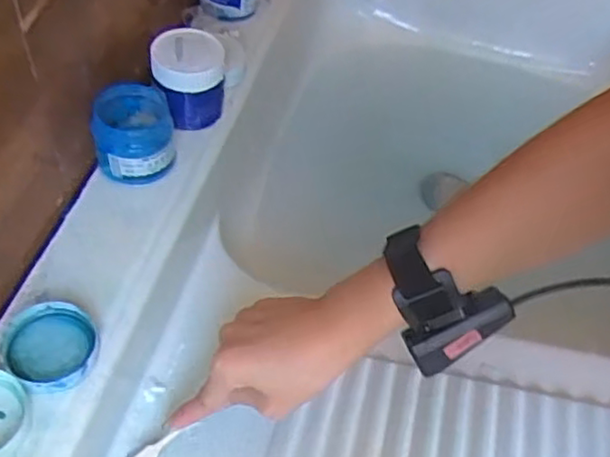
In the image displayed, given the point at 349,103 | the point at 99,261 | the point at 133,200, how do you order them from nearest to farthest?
the point at 99,261
the point at 133,200
the point at 349,103

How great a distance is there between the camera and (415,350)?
0.418 meters

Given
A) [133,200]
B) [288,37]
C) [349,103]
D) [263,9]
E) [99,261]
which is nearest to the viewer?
[99,261]

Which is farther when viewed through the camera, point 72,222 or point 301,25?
point 301,25

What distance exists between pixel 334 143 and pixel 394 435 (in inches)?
19.83

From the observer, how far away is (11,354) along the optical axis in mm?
403

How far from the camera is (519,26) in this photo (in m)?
0.912

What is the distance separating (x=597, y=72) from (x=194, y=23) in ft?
1.934

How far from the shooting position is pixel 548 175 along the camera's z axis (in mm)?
347

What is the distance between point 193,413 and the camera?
1.448 feet

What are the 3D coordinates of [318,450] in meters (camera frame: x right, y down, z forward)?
(0.010, 0.156, 0.459)

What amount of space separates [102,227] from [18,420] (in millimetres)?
152

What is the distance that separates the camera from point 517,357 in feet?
1.655

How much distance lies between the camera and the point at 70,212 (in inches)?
18.80

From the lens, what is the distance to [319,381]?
410 millimetres

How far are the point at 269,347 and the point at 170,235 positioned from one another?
0.141 metres

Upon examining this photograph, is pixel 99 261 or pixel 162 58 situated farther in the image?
pixel 162 58

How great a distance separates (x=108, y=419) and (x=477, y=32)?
0.718 m

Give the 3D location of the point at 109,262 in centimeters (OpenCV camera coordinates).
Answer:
(-13.6, 2.4, 45.9)

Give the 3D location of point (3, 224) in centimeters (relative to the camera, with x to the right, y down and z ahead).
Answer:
(-18.7, -0.2, 40.9)

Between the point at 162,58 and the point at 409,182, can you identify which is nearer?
the point at 162,58

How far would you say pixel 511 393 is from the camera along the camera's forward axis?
48.5 cm

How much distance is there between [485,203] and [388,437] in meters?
0.193
